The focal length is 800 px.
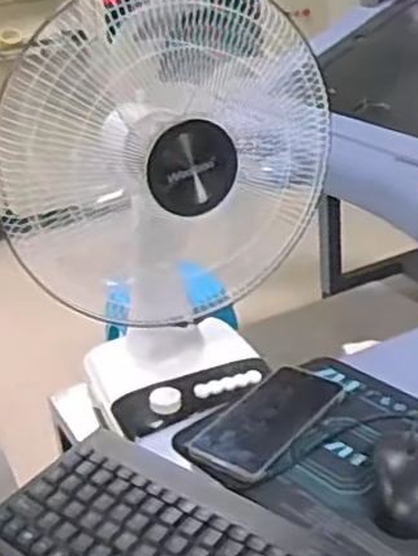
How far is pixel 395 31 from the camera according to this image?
8.358ft

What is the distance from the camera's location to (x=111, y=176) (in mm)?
1113

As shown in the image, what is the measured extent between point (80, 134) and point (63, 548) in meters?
0.590

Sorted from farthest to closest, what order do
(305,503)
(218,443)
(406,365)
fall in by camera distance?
(406,365)
(218,443)
(305,503)

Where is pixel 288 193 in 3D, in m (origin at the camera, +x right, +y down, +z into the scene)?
(0.116, -0.124, 1.159)

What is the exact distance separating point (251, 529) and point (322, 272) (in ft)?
7.037

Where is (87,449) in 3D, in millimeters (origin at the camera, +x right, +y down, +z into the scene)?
(-104, 145, 690)

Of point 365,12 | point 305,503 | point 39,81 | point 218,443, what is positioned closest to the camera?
point 305,503

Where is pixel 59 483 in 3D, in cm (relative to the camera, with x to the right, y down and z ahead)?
(-12.3, 16.7, 66.2)

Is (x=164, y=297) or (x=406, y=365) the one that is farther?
(x=164, y=297)

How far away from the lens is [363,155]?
5.750 feet

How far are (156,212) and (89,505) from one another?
607mm

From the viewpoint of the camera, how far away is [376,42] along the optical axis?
254.0cm

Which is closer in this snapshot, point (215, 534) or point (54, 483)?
point (215, 534)

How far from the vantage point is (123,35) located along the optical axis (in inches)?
39.12

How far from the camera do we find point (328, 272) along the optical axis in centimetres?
271.0

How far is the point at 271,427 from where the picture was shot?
2.401 ft

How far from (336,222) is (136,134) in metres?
1.624

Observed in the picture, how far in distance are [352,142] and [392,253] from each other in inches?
37.91

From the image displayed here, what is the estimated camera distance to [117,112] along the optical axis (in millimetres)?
1071

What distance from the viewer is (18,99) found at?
3.222 feet

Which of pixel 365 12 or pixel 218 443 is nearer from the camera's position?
pixel 218 443

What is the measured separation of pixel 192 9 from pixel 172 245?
36.1cm
